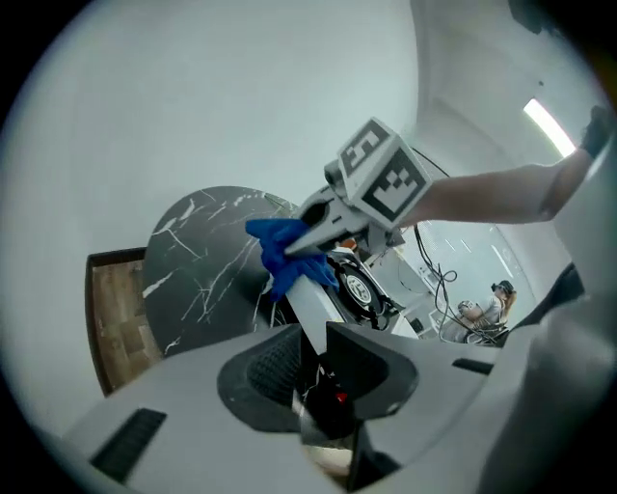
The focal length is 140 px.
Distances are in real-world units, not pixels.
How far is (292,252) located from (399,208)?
0.134 m

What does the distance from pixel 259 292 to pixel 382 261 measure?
2.468 meters

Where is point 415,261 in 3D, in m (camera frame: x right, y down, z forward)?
(1.800, 0.218, 2.149)

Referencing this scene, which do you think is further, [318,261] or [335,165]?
[318,261]

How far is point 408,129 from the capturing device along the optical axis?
59.12 inches

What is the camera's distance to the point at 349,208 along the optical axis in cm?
15.9

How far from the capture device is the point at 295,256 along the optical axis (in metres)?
0.193

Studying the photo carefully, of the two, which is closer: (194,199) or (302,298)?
(302,298)

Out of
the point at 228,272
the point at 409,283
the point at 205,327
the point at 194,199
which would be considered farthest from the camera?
the point at 409,283

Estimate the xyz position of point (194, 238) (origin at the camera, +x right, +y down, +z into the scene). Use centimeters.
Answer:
(-21.0, -1.9, 22.5)

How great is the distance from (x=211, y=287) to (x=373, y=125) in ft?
0.921

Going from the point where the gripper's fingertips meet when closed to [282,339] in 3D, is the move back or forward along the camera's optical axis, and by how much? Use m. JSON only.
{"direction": "back", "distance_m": 0.030}

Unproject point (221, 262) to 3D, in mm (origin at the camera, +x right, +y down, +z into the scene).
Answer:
(-154, 24, 231)

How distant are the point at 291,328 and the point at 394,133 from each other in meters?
0.164

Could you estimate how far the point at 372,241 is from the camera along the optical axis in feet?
0.538

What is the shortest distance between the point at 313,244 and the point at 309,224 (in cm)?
5.0

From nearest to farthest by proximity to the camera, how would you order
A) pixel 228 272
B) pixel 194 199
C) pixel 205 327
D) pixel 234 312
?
pixel 205 327, pixel 234 312, pixel 228 272, pixel 194 199

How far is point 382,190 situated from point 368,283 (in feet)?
0.874

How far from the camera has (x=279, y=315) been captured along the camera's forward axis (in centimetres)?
22.9

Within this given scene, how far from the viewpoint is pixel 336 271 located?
0.879 ft

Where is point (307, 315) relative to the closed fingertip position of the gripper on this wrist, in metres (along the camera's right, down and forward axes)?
(-0.011, 0.042, 0.089)

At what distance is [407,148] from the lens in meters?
0.088

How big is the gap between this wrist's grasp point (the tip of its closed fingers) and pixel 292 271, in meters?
0.100

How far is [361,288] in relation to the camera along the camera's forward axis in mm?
287

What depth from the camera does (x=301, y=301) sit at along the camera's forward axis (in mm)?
207

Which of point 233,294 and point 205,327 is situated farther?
point 233,294

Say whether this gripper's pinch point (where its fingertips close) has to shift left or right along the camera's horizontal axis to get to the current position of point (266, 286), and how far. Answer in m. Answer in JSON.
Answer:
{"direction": "left", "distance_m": 0.086}
